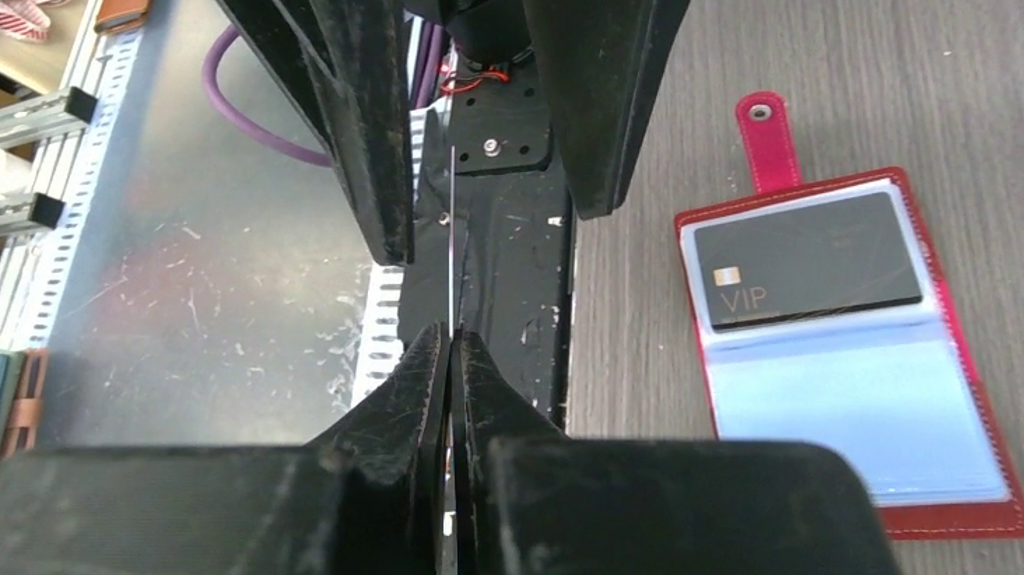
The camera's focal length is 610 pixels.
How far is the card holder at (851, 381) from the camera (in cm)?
26.1
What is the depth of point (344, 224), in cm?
42.1
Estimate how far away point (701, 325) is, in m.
0.29
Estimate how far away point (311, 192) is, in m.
0.45
